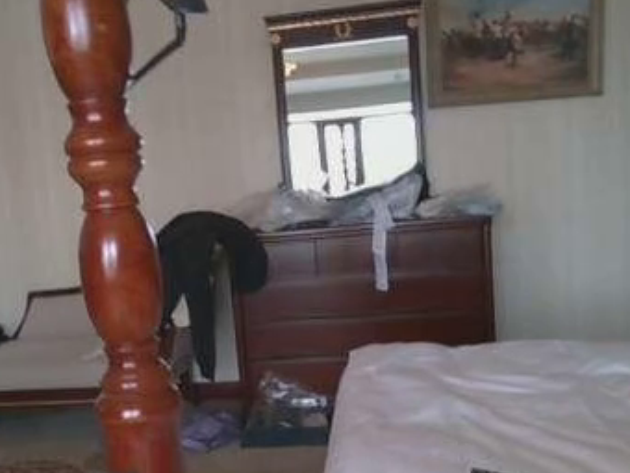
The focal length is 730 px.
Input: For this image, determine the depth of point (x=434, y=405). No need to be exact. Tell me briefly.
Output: The range from the camera to point (x=434, y=405) is 1.3 meters.
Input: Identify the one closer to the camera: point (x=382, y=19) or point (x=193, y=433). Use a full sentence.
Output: Looking at point (x=382, y=19) and point (x=193, y=433), what sits nearer the lens is point (x=193, y=433).
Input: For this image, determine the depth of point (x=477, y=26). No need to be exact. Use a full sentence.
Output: In this image, the depth of point (x=477, y=26) is roughly 3.7 meters.
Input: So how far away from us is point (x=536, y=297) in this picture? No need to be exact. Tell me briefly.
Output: The distance between the lens and point (x=536, y=297) is 3.7 meters.
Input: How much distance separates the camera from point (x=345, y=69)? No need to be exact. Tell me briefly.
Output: The scene depth at point (x=345, y=69) is 3.7 meters.
